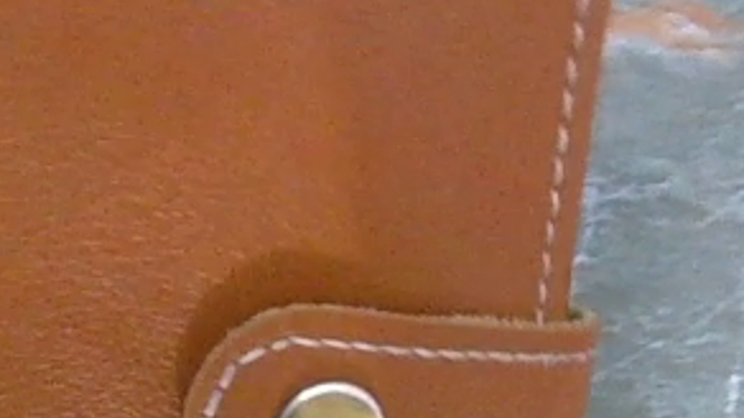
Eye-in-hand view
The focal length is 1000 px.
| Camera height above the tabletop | 0.123 m |
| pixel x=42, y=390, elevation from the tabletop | 0.046 m |
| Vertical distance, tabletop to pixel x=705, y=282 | 0.000 m |
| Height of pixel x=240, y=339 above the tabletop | 0.043 m |
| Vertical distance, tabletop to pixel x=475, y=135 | 0.034 m |
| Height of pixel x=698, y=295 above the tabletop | 0.000 m |
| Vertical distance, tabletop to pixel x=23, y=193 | 0.050 m |
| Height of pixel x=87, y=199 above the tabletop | 0.047 m |
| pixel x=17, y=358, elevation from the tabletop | 0.047 m |
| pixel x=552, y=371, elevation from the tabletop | 0.029 m |
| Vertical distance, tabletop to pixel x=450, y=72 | 0.036 m |
